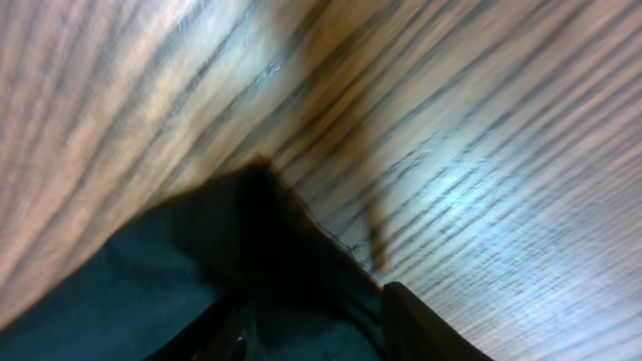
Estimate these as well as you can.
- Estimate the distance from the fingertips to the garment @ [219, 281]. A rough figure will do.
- 0.03 metres.
